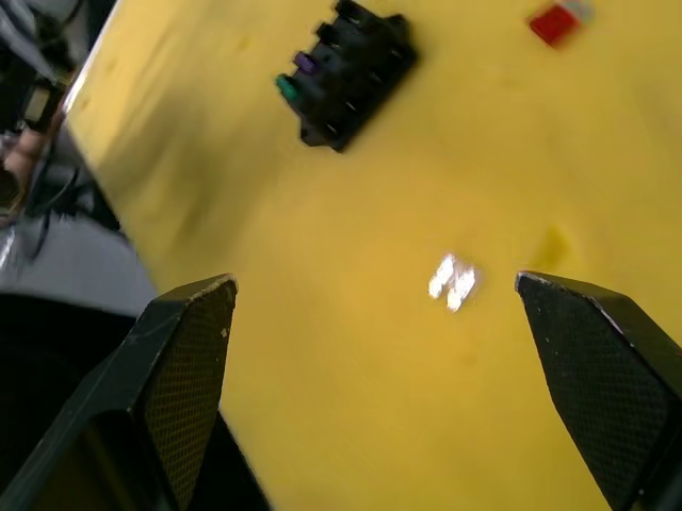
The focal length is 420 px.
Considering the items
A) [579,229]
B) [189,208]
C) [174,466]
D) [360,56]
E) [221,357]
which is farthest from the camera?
[189,208]

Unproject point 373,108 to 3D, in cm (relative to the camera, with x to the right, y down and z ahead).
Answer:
(1.6, -7.8, 22.8)

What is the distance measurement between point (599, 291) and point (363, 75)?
17.2cm

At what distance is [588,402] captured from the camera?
0.075 m

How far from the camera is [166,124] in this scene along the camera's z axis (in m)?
0.374

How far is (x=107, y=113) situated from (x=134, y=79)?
0.194 feet

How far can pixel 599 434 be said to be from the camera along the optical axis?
0.238ft

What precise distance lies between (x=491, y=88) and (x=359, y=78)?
0.214 ft

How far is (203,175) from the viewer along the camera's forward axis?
0.318 meters

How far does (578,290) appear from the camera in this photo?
0.081 m

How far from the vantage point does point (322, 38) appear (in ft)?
0.728

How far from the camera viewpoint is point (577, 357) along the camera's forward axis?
7.9 cm

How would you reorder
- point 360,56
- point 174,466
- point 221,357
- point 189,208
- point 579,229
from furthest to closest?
point 189,208 → point 360,56 → point 579,229 → point 221,357 → point 174,466

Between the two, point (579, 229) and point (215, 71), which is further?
point (215, 71)

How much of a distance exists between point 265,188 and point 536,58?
0.165 meters

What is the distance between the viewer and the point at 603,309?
7.2 centimetres

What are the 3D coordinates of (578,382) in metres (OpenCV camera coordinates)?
(0.043, 0.024, 0.079)

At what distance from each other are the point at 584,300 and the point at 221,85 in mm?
327

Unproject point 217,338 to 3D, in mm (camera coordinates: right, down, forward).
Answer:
(-27, 18, 89)

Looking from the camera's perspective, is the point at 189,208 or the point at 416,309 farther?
the point at 189,208

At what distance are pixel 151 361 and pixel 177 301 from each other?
1.5 centimetres

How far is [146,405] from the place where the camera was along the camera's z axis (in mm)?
58
